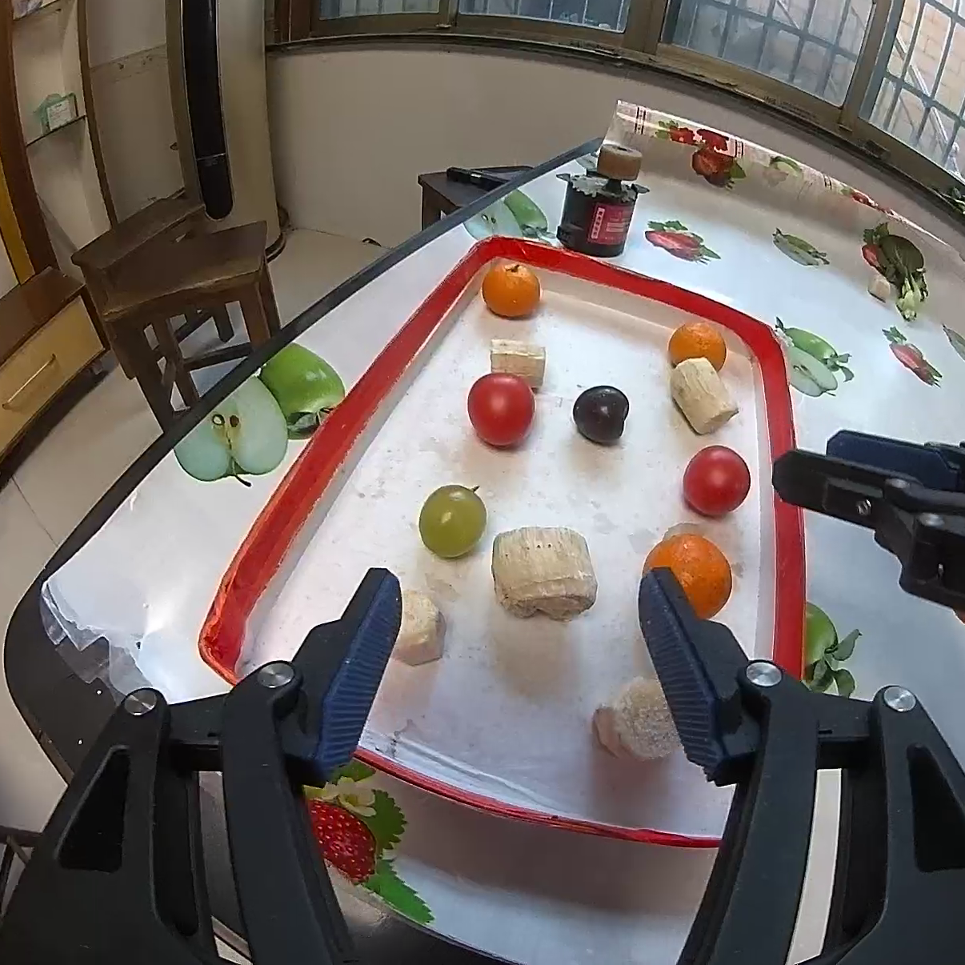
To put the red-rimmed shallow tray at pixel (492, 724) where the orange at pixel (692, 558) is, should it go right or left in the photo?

right

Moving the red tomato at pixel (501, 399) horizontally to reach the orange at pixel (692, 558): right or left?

right

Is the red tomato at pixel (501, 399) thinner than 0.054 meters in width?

yep

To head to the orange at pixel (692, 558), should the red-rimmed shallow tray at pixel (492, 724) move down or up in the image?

up

